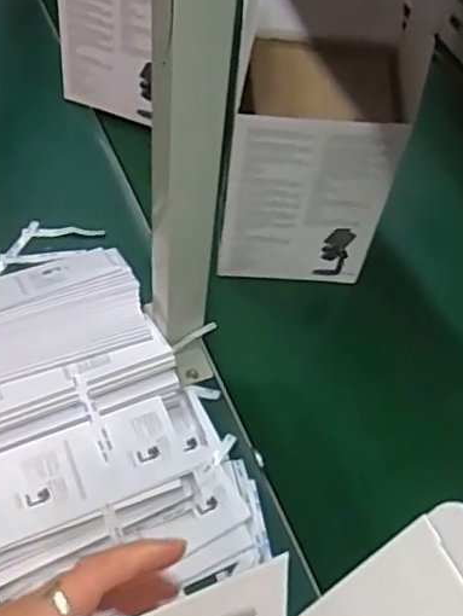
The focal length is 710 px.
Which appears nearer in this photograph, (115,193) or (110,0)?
(110,0)

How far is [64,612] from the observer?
322 millimetres

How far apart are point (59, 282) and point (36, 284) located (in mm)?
23

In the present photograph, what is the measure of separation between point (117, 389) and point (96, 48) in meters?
0.41

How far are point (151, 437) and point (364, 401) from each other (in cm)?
45.7

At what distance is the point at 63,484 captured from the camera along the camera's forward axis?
58.3 centimetres

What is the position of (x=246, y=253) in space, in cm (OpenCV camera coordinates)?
(1.5, -5.6, 71.7)

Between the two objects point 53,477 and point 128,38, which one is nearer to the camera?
point 53,477

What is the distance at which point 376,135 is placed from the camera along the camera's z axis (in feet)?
1.91

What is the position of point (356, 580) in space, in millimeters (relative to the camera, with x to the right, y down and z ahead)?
(55, 121, 323)

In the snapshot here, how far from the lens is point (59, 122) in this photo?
88.4 cm

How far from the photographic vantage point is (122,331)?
65.4 cm

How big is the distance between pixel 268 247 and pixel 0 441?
30.6 centimetres

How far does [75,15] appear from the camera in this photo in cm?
77.0

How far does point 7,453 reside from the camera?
592mm

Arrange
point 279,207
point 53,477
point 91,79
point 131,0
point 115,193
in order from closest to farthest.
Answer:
1. point 53,477
2. point 279,207
3. point 131,0
4. point 91,79
5. point 115,193

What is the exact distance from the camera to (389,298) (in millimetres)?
911

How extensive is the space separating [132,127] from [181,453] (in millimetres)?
441

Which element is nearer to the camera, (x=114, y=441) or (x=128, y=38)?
(x=114, y=441)

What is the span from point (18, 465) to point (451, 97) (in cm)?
65.9

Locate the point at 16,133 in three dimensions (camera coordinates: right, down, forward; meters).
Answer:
(-0.272, -0.221, 0.893)

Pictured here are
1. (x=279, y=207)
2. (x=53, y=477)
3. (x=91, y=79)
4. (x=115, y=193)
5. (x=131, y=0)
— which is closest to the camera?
(x=53, y=477)

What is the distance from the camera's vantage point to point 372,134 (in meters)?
0.58
